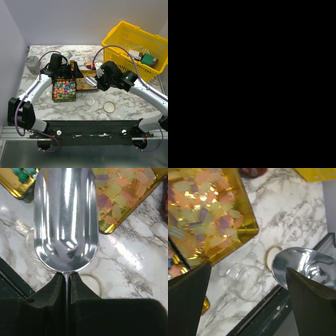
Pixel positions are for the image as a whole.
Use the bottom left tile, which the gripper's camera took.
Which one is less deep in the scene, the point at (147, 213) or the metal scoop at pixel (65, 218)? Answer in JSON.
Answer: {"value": "metal scoop at pixel (65, 218)"}
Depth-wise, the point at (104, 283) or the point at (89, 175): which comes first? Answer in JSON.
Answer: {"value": "point at (89, 175)"}
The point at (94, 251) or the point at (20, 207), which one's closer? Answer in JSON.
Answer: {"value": "point at (94, 251)"}
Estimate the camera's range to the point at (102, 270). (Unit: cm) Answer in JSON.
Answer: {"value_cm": 35.4}
